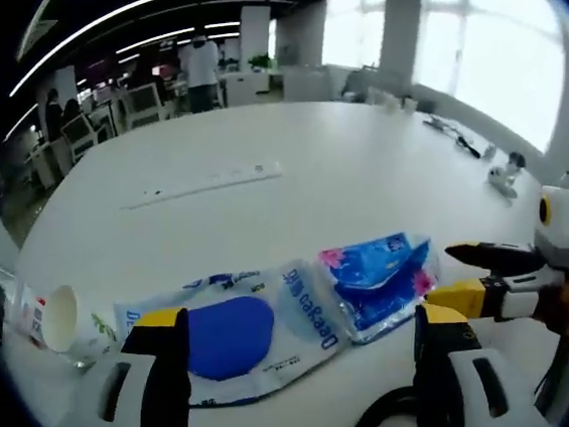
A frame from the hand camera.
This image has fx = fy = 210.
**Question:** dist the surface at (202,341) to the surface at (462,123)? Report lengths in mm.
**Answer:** 2467mm

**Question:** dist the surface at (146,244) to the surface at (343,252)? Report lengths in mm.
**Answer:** 263mm

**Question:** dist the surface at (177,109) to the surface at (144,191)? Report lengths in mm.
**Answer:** 2789mm

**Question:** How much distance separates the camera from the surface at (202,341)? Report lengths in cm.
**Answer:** 15.6cm

